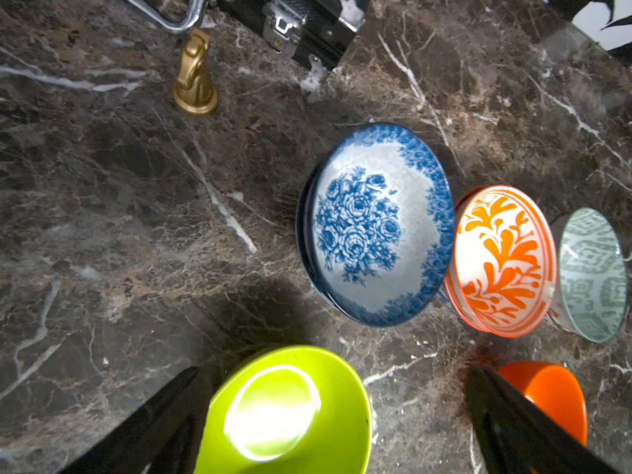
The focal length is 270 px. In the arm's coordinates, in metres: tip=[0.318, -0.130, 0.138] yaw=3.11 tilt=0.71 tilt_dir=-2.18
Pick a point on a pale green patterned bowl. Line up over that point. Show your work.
Pale green patterned bowl: pixel (588, 309)
Where the gripper would land: (268, 314)
Offset right in the picture ≈ 0.323 m
Offset up in the picture ≈ -0.012 m
Picture right, in the arm's axes = (cos(yaw), sin(yaw)) = (cos(3.11), sin(3.11)) = (-1.000, 0.032)
Picture up, in the arm's axes = (-sin(yaw), cos(yaw)) = (-0.032, -1.000)
Move = offset right × picture right + offset up × picture up = 0.323 × (-1.000, 0.032) + (-0.012) × (-0.032, -1.000) = (-0.323, 0.022) m
Goal = tip + move = (0.318, -0.130) + (-0.323, 0.022) = (-0.005, -0.108) m
Length of the move = √((-0.323)² + 0.022²) = 0.324 m
Lined up before moving (within 0.02 m)? 0.324 ≥ 0.02, so no
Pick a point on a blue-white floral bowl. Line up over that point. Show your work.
Blue-white floral bowl: pixel (380, 215)
Where the gripper would land: (268, 314)
Offset right in the picture ≈ 0.081 m
Offset up in the picture ≈ 0.073 m
Picture right, in the arm's axes = (cos(yaw), sin(yaw)) = (cos(3.11), sin(3.11)) = (-1.000, 0.032)
Picture up, in the arm's axes = (-sin(yaw), cos(yaw)) = (-0.032, -1.000)
Move = offset right × picture right + offset up × picture up = 0.081 × (-1.000, 0.032) + 0.073 × (-0.032, -1.000) = (-0.083, -0.070) m
Goal = tip + move = (0.318, -0.130) + (-0.083, -0.070) = (0.235, -0.200) m
Length of the move = √((-0.083)² + (-0.070)²) = 0.109 m
Lined up before moving (within 0.02 m)? 0.109 ≥ 0.02, so no
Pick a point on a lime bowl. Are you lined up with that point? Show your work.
Lime bowl: pixel (289, 411)
Where the gripper would land: (268, 314)
Offset right in the picture ≈ 0.015 m
Offset up in the picture ≈ -0.066 m
Picture right, in the arm's axes = (cos(yaw), sin(yaw)) = (cos(3.11), sin(3.11)) = (-1.000, 0.032)
Picture up, in the arm's axes = (-sin(yaw), cos(yaw)) = (-0.032, -1.000)
Move = offset right × picture right + offset up × picture up = 0.015 × (-1.000, 0.032) + (-0.066) × (-0.032, -1.000) = (-0.013, 0.066) m
Goal = tip + move = (0.318, -0.130) + (-0.013, 0.066) = (0.305, -0.064) m
Length of the move = √((-0.013)² + 0.066²) = 0.067 m
Lined up (within 0.02 m)? 0.067 ≥ 0.02, so no
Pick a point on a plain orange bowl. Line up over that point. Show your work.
Plain orange bowl: pixel (548, 385)
Where the gripper would land: (268, 314)
Offset right in the picture ≈ 0.276 m
Offset up in the picture ≈ -0.081 m
Picture right, in the arm's axes = (cos(yaw), sin(yaw)) = (cos(3.11), sin(3.11)) = (-1.000, 0.032)
Picture up, in the arm's axes = (-sin(yaw), cos(yaw)) = (-0.032, -1.000)
Move = offset right × picture right + offset up × picture up = 0.276 × (-1.000, 0.032) + (-0.081) × (-0.032, -1.000) = (-0.273, 0.090) m
Goal = tip + move = (0.318, -0.130) + (-0.273, 0.090) = (0.045, -0.040) m
Length of the move = √((-0.273)² + 0.090²) = 0.287 m
Lined up before moving (within 0.02 m)? 0.287 ≥ 0.02, so no
